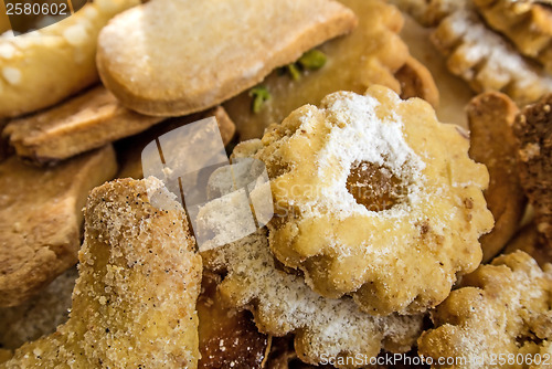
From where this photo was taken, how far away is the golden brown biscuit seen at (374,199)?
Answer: 15.8 cm
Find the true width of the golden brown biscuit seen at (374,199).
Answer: 4.8 cm
